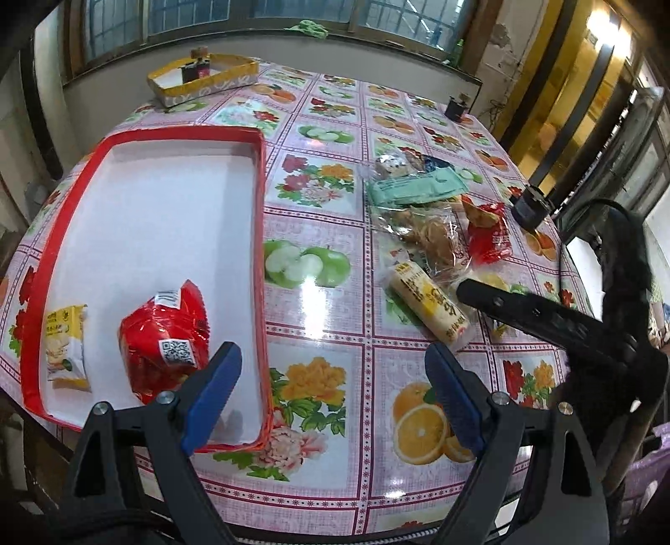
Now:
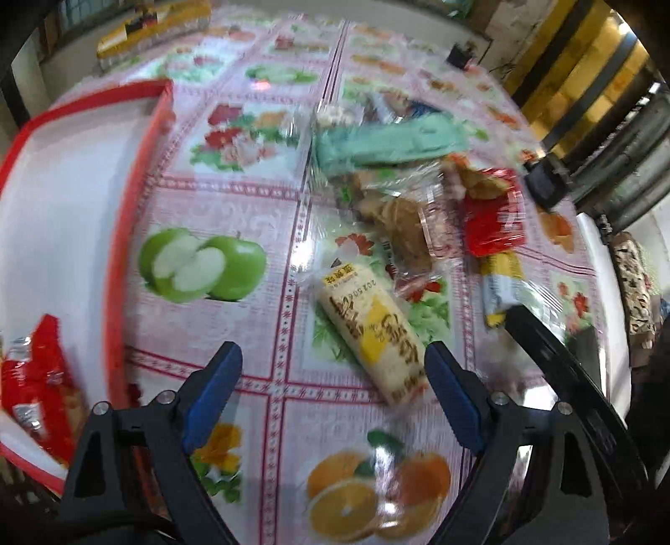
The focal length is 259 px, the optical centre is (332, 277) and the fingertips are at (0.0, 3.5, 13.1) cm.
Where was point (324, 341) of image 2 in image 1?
[393, 311]
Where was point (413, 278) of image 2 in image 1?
[443, 273]
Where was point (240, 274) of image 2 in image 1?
[334, 271]
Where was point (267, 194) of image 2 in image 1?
[341, 222]
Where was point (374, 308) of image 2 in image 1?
[425, 285]
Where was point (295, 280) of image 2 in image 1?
[370, 275]
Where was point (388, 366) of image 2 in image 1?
[441, 316]
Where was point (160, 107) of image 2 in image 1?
[261, 152]
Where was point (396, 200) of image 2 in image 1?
[429, 225]
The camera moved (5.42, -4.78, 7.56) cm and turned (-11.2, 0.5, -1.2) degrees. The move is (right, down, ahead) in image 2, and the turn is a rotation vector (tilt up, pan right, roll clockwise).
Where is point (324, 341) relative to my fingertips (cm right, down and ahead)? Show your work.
In image 1: (393, 311)
Lens distortion: small
Without the rotation = (393, 311) rotated by (11.2, -0.5, 1.2) degrees = (390, 261)
Parallax in y = 261 - 341 = -80 px
Pixels from centre = 261 - 277 = -16 px
Depth = (focal length · move down - pixels from centre · move ahead) / parallax = (259 · (-4.78) - (-16) · 7.56) / (-80) = (-1238.02 - (-120.96)) / (-80) = -1117.06 / (-80) = 14.0 cm
Right of the camera = (x - centre x) · depth / focal length = (324 - 332) · 14.0 / 259 = -0.4 cm
Down from the camera = (y - centre y) · depth / focal length = (341 - 277) · 14.0 / 259 = 3.5 cm
Offset = (right, down, depth) - fingertips = (-0.4, 3.5, 14.0) - (0.0, 3.5, 13.1) = (-0.4, 0.0, 0.9) cm
Between the fingers? maybe
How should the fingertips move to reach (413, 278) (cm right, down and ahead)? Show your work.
In image 1: (443, 273)
Lens distortion: small
Without the rotation = (443, 273) rotated by (11.2, -0.5, 1.2) degrees = (443, 224)
Parallax in y = 224 - 278 = -54 px
Pixels from centre = 224 - 277 = -53 px
Depth = (focal length · move down - pixels from centre · move ahead) / parallax = (259 · (-4.78) - (-53) · 7.56) / (-54) = (-1238.02 - (-400.68)) / (-54) = -837.34 / (-54) = 15.5 cm
Right of the camera ≈ 5.0 cm
Down from the camera ≈ 0.1 cm
Offset = (right, down, depth) - fingertips = (5.0, 0.1, 15.5) - (0.0, 3.5, 13.1) = (5.0, -3.4, 2.4) cm
Between the fingers? no
